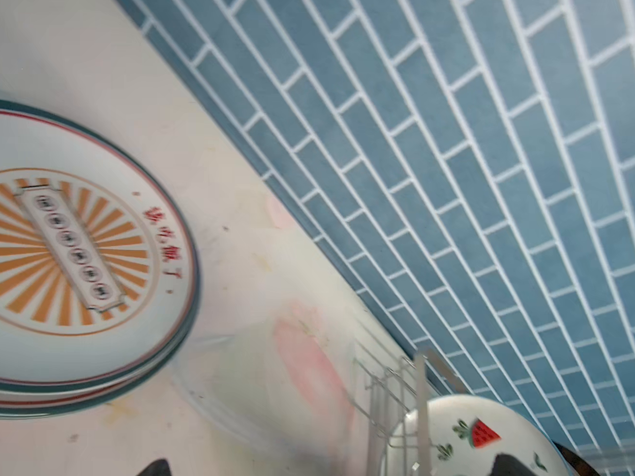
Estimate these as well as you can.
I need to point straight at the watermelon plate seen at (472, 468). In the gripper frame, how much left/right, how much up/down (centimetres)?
17.2 cm right, 26.8 cm down

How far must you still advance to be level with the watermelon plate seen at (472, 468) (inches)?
7.5 in

